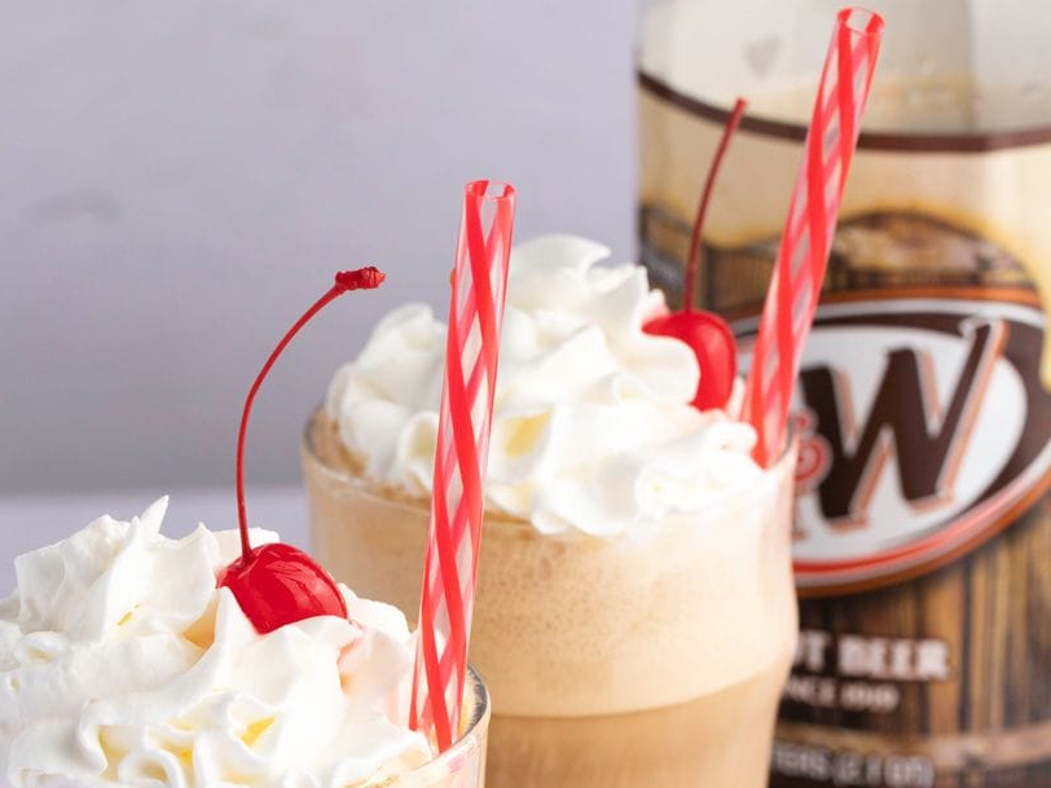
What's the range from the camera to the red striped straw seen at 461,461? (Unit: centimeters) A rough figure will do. 71 cm
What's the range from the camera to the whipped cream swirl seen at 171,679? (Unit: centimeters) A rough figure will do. 69 cm
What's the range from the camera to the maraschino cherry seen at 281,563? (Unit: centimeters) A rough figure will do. 71 cm
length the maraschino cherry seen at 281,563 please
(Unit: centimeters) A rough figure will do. 6 cm
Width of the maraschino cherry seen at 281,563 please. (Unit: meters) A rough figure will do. 0.02 m
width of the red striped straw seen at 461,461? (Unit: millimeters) 8 mm
